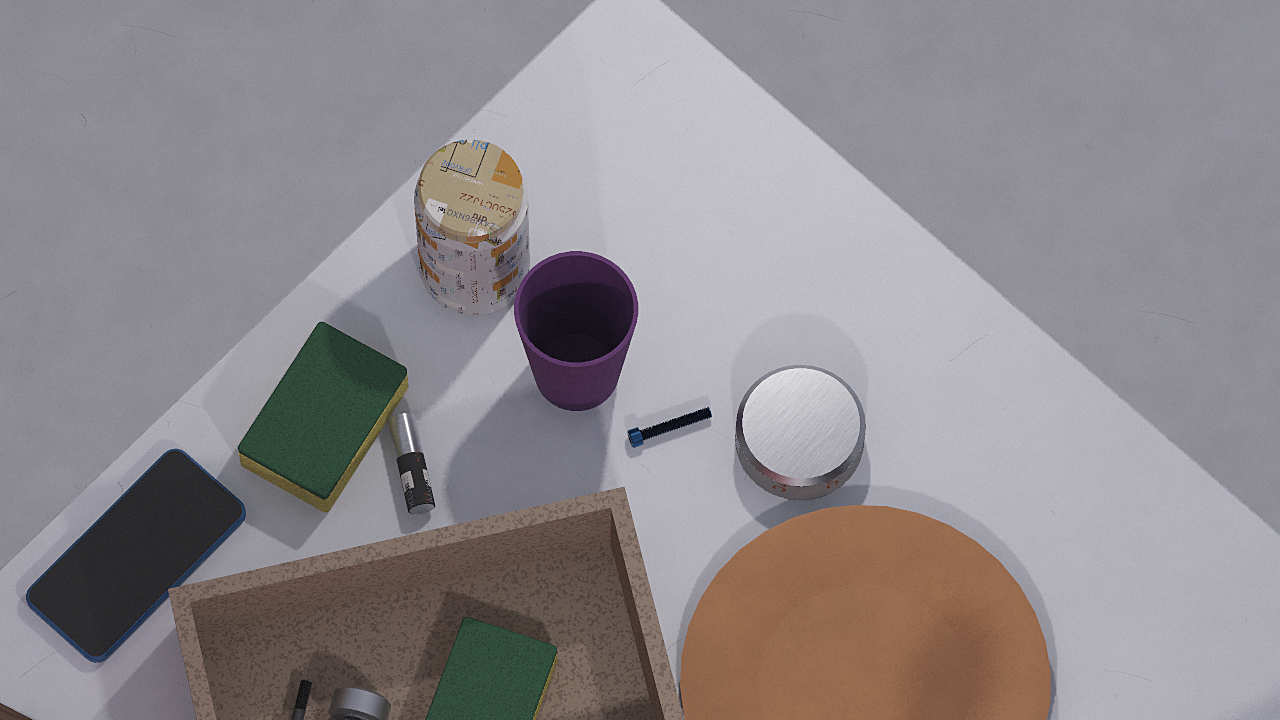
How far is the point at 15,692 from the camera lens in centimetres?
375.9

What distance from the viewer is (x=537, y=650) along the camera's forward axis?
12.278 ft

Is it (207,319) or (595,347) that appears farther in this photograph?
(207,319)

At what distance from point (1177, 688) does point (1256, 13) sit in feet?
3.269

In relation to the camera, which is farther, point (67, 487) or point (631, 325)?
point (67, 487)

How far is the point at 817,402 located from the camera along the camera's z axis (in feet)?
12.459

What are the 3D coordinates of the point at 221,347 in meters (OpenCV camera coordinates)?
(-0.326, -0.010, 4.513)

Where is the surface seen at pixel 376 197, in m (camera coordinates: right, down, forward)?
(-0.207, -0.128, 4.559)

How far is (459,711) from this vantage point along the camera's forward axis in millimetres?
3727

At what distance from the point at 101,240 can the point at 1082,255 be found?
30.26 inches

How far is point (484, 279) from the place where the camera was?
3.793 m

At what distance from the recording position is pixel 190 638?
369.4 centimetres

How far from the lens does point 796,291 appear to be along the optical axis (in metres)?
3.864

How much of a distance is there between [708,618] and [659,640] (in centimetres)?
7.7

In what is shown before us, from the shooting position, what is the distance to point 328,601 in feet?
12.355

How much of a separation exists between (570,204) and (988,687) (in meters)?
0.437
